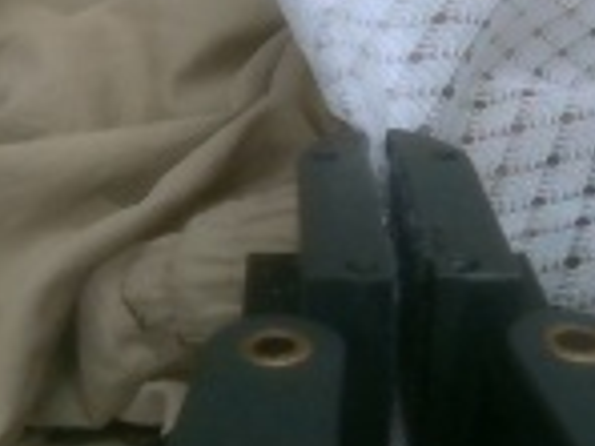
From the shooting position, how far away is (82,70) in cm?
19.5

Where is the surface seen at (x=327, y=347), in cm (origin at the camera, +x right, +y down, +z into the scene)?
(0.2, 1.0, 7.2)

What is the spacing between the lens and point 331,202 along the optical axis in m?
0.093

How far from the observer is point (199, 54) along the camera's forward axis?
0.641 ft

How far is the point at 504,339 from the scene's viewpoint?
7.2 cm

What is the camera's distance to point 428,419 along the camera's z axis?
8.2 cm

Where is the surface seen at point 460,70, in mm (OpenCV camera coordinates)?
(30, -28, 159)

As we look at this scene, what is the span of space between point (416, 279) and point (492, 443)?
1.6 cm

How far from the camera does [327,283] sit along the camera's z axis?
79 mm

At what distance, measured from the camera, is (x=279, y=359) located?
71 millimetres

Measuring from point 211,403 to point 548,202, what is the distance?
0.311 ft

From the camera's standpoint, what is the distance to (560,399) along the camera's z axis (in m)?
0.065

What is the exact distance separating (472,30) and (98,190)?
8.0 centimetres

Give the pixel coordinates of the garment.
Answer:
(10, 190)

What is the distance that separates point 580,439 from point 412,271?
2.8 cm
